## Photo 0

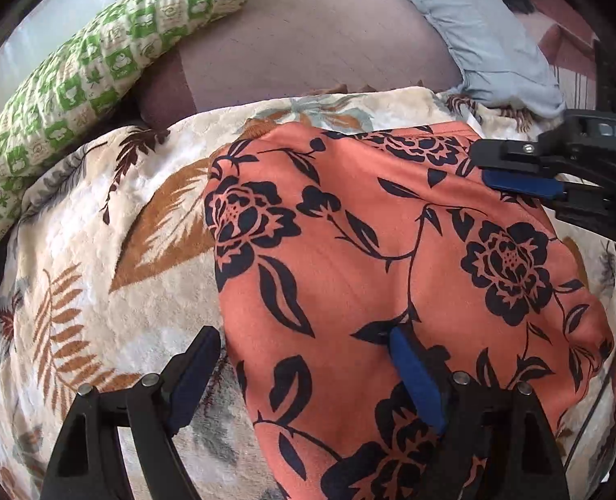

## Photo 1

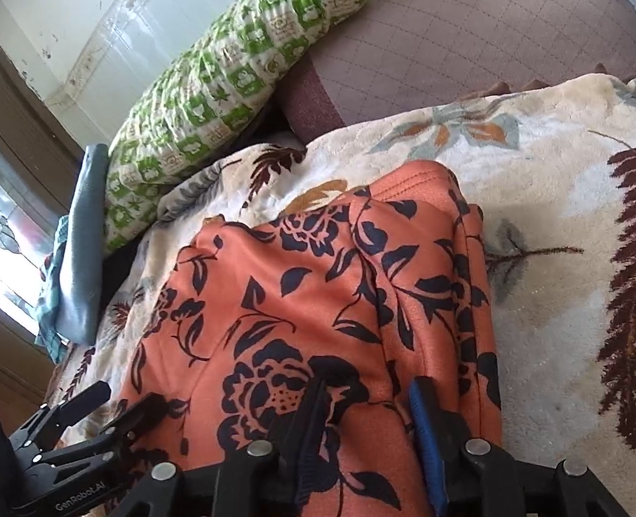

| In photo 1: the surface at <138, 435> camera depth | 16.1 centimeters |
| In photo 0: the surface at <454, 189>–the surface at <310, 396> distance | 14.8 centimeters |
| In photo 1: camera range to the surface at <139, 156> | 43.1 centimeters |
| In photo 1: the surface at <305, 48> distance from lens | 35.3 centimeters |
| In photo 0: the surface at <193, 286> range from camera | 15.7 centimeters |
